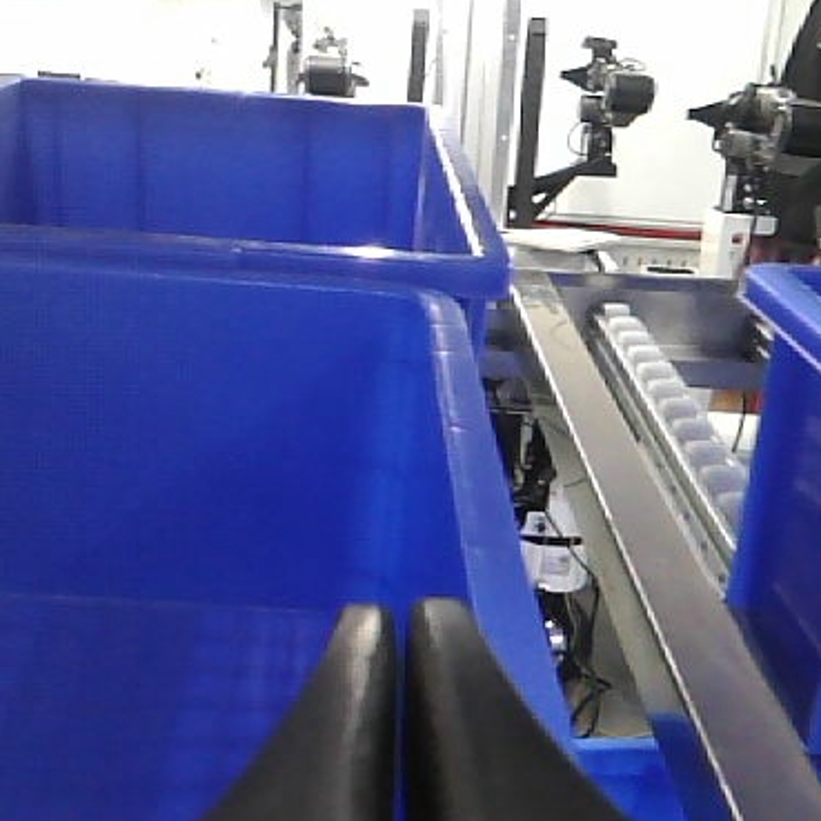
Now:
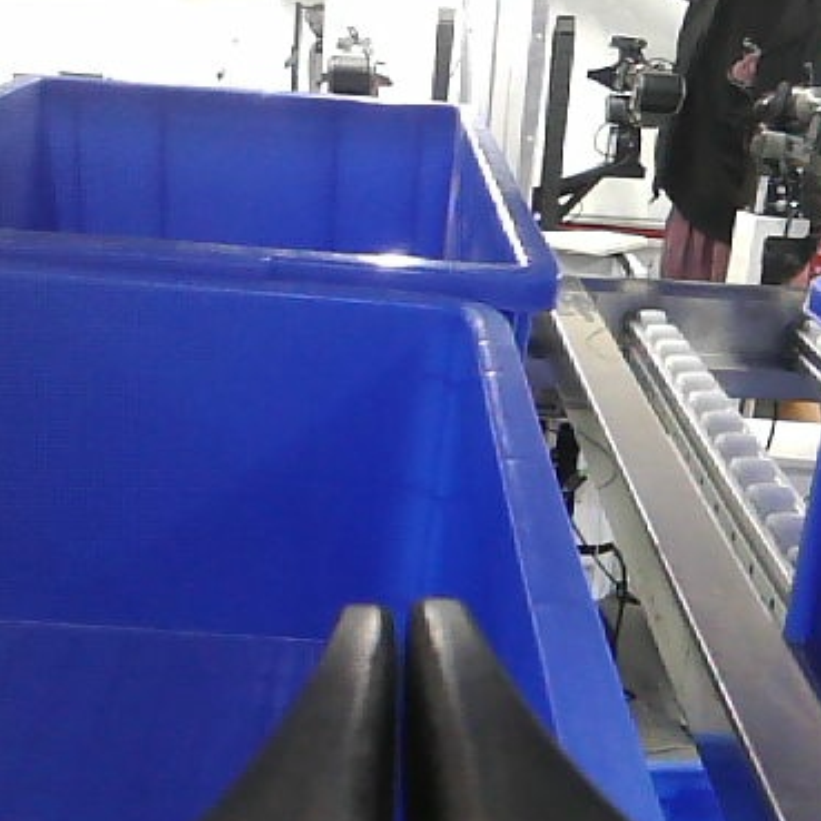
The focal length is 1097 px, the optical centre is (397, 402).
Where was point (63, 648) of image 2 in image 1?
[46, 619]
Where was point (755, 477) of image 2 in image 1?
[708, 459]
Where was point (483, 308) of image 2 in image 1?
[439, 295]
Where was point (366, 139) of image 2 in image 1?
[337, 137]
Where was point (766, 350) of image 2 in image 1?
[725, 341]
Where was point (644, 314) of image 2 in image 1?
[607, 307]
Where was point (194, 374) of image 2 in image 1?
[169, 359]
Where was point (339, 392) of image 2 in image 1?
[306, 375]
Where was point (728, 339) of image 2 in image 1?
[689, 331]
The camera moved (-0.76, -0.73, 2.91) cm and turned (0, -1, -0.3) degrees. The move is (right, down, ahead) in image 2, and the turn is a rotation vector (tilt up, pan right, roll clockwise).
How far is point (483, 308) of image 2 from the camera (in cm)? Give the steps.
Same point in image 1: (439, 295)
Lens distortion: small
With the camera's turn undone = (439, 295) rotated by (0, 1, 0.3) degrees = (459, 295)
Disparity in x = 459 - 483 = -24 px
Pixels from centre = 459 - 397 = 62 px
Depth = (focal length * move right - pixels from centre * move ahead) / disparity = (1097 * (-0.76) - 62 * 2.91) / (-24) = (-833.72 - 180.42) / (-24) = -1014.14 / (-24) = 42.3 cm
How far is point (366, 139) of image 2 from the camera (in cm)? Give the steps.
Same point in image 1: (337, 137)
Lens distortion: small
With the camera's turn undone = (337, 137) rotated by (0, 1, 0.3) degrees = (358, 137)
Disparity in x = 358 - 366 = -8 px, too small to triangulate
Estimated depth: about 86.6 cm
